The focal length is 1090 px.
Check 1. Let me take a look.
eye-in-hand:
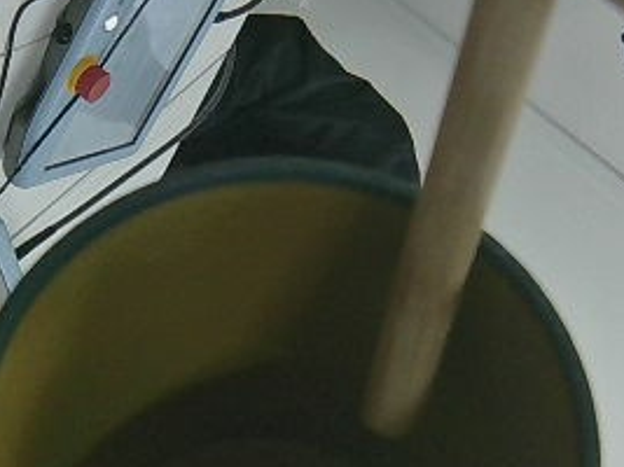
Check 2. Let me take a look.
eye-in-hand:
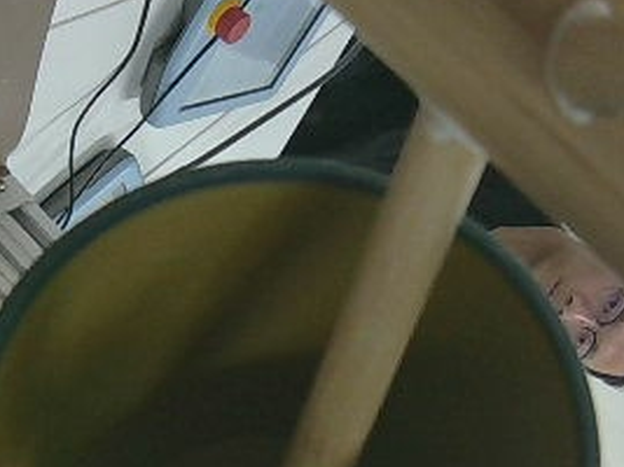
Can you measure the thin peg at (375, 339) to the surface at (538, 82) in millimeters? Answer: 39 mm
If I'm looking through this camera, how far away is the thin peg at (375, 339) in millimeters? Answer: 141 mm
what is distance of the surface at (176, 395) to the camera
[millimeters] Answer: 197 mm
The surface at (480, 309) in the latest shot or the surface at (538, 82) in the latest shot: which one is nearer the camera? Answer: the surface at (538, 82) in the latest shot
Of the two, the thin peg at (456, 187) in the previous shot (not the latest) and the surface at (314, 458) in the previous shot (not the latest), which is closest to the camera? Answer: the thin peg at (456, 187) in the previous shot (not the latest)
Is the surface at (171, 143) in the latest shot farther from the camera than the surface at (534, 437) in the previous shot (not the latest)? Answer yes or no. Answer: yes
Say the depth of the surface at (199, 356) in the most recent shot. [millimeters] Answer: 193 mm
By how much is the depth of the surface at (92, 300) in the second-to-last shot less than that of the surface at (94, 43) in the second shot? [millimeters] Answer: 662 mm
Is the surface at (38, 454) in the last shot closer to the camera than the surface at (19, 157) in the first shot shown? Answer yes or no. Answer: yes
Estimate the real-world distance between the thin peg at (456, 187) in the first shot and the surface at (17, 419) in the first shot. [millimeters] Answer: 67 mm
